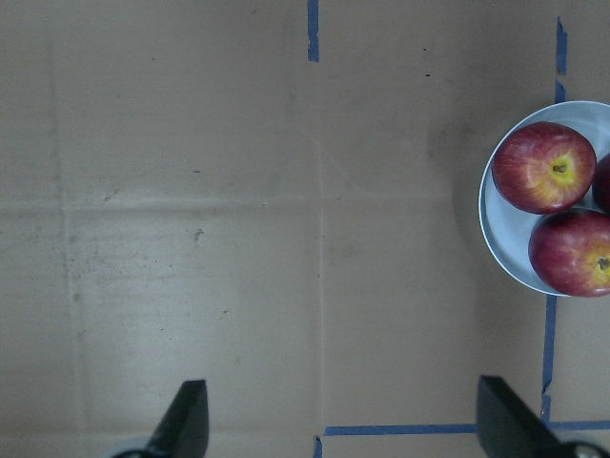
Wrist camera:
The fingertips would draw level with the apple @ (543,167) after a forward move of 21.0 centimeters.
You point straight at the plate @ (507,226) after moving 17.8 centimeters to the right and 3.4 centimeters up.
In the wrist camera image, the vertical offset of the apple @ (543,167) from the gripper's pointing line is 8.8 centimeters up.
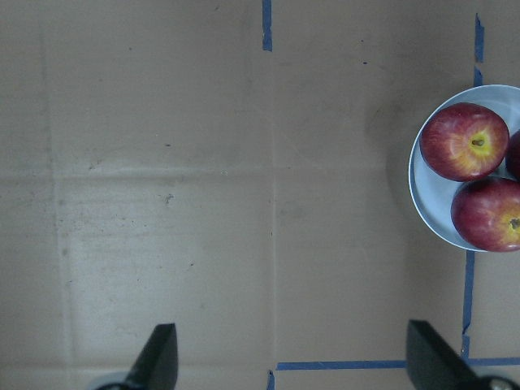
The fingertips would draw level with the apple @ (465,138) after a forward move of 20.9 centimeters.
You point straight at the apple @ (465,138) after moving 17.9 centimeters to the right and 9.2 centimeters up.
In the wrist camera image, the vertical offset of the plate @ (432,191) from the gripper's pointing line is 3.6 centimeters up.
